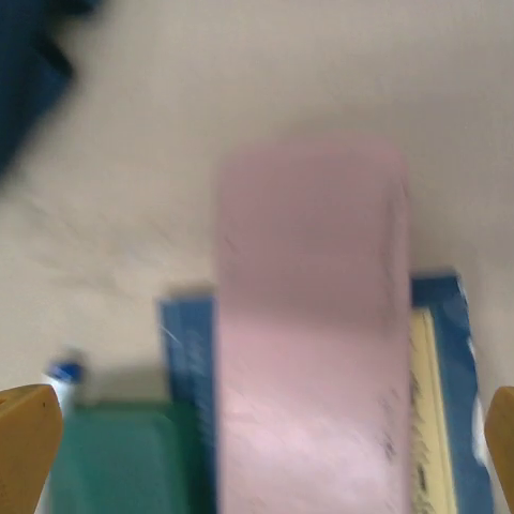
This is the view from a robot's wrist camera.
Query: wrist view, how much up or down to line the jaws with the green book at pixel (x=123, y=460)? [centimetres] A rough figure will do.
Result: 8 cm down
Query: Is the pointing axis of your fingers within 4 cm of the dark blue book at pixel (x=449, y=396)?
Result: no
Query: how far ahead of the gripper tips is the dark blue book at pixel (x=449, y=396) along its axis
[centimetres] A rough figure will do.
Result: 5 cm
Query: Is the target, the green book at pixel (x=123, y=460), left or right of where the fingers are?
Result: left
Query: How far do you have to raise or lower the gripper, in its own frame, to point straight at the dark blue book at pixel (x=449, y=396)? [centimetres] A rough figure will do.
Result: 5 cm down
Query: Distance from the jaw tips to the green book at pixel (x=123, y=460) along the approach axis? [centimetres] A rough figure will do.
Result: 5 cm
